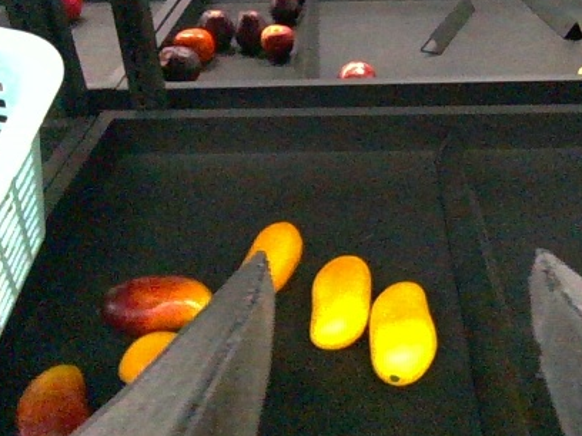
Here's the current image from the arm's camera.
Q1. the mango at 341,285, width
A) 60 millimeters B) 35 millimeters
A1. A

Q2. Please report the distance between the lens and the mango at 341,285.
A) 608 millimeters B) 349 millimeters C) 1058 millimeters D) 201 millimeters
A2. A

